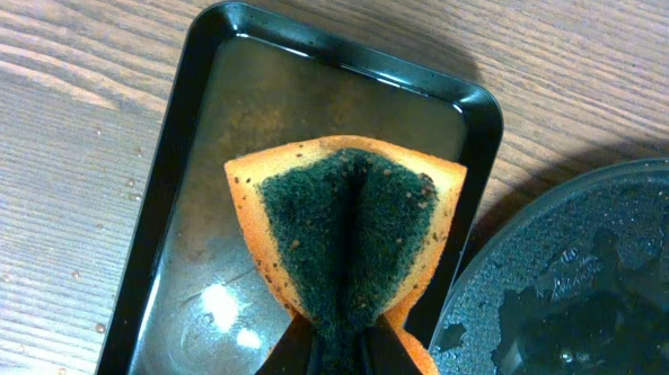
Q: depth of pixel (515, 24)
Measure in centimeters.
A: 25.2 centimeters
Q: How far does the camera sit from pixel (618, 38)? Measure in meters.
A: 0.260 meters
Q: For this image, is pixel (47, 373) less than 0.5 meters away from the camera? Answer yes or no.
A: Yes
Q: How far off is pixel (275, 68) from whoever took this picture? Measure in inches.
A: 9.3 inches
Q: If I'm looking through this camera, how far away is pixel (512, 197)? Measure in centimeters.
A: 26.4 centimeters
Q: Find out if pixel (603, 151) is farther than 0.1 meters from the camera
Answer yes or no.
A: Yes
